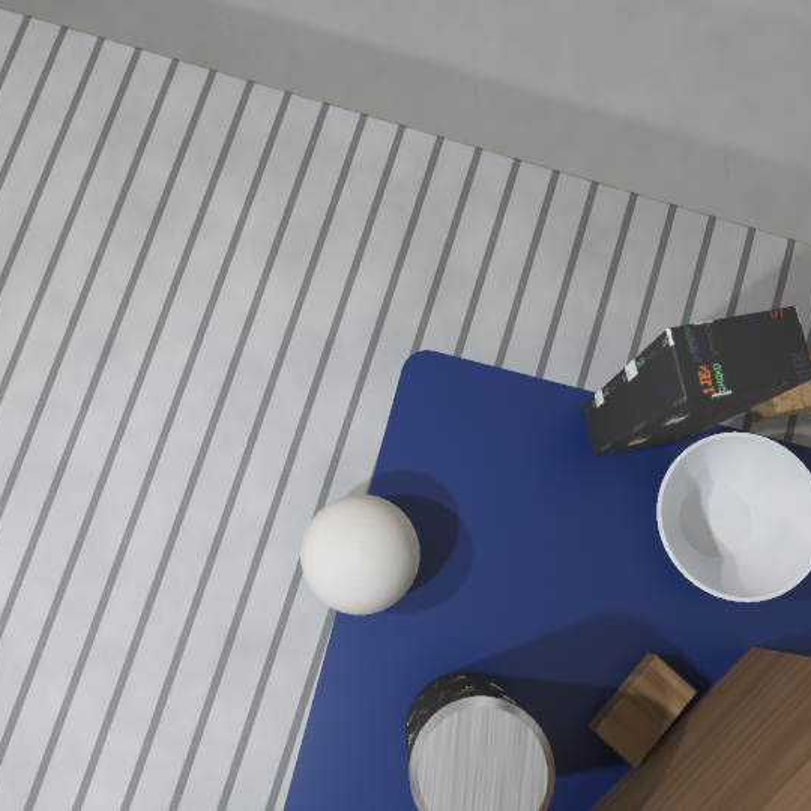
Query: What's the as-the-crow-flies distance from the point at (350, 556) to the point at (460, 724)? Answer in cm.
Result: 10.8
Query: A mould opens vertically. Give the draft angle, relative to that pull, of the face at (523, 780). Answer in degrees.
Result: 90
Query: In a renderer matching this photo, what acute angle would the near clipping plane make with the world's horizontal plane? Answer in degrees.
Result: 11
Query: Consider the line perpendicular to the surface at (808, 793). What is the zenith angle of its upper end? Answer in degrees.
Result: 0
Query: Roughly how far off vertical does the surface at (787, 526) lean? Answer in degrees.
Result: 30
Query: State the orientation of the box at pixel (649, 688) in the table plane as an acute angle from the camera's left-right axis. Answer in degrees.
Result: 48
